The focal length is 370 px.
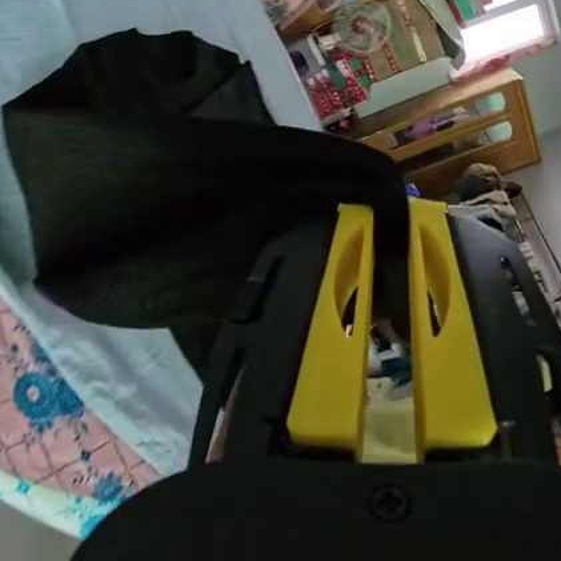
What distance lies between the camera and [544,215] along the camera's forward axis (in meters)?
3.24

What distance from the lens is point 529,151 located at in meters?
3.73

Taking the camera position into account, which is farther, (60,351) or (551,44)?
(551,44)

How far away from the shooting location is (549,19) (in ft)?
9.50

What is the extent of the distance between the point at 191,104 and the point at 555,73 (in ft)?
16.17

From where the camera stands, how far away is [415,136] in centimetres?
412.7

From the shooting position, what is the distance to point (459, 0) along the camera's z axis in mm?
2938

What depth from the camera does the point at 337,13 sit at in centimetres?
292.5

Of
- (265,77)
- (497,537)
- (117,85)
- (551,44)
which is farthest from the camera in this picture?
(551,44)

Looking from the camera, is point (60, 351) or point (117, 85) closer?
point (60, 351)

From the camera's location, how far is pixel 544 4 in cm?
281.9

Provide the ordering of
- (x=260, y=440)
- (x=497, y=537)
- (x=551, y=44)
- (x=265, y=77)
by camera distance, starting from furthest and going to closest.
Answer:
(x=551, y=44) → (x=265, y=77) → (x=260, y=440) → (x=497, y=537)

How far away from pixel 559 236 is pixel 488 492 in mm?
3976

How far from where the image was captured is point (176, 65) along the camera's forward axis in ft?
2.70

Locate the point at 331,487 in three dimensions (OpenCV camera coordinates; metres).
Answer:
(0.006, 0.032, 0.055)

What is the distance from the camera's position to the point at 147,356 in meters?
0.58

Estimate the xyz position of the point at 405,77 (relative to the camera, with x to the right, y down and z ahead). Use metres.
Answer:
(1.394, -2.384, 3.835)

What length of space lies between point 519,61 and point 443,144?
4.884 ft

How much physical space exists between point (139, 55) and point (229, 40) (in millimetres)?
485

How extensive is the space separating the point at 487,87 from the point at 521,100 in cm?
44.7

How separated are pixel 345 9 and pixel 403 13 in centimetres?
64.9

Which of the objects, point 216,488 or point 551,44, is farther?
point 551,44

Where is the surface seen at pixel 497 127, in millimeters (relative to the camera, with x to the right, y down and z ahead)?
(2514, -1787, 3669)
